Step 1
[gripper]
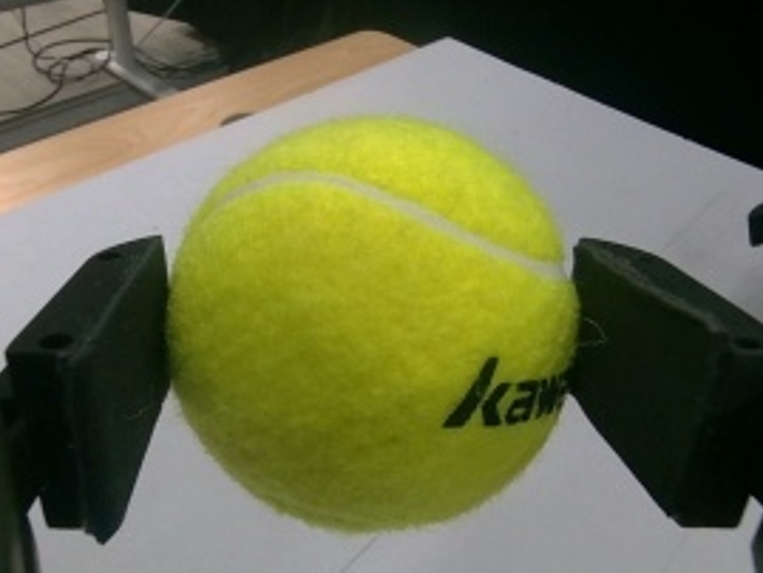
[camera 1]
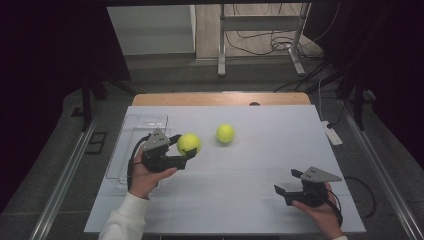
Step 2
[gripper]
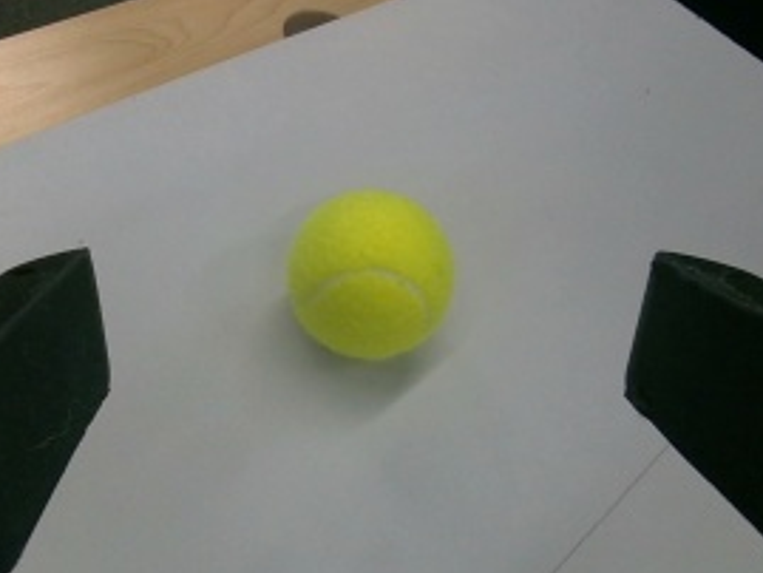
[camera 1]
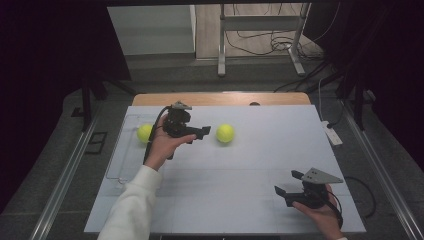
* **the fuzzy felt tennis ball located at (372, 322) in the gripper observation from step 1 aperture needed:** 5.4 cm
